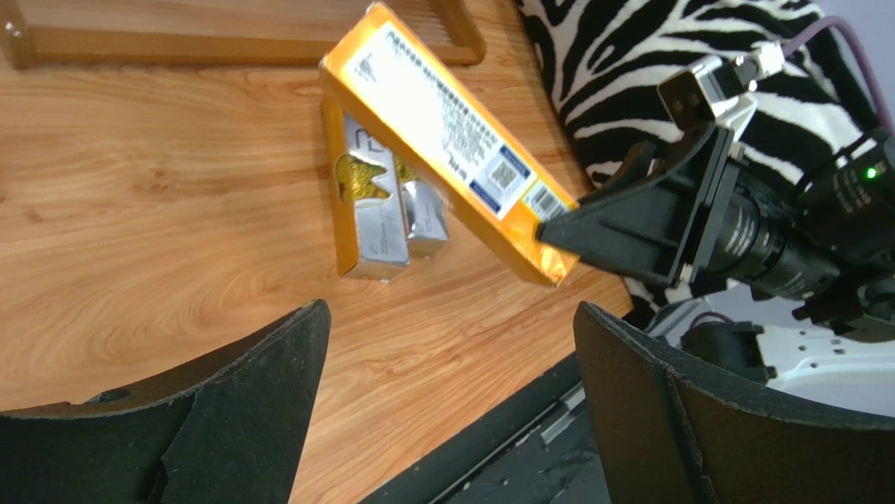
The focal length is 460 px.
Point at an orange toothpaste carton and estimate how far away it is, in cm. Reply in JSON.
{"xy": [387, 79], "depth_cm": 23.5}
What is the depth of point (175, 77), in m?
0.37
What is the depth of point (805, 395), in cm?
44.3
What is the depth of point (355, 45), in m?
0.22
